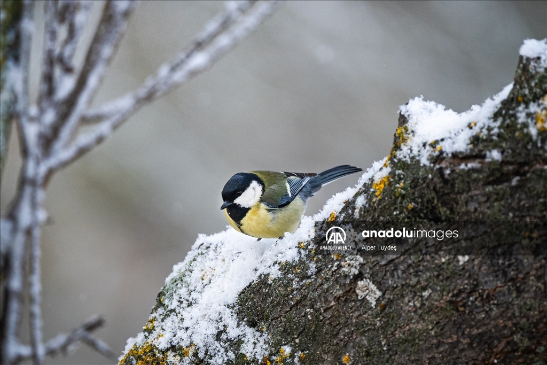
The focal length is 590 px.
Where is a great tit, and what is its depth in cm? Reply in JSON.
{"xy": [273, 199], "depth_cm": 50.9}
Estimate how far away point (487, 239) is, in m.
0.309
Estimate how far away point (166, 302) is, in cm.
43.2
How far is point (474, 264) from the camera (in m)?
0.312
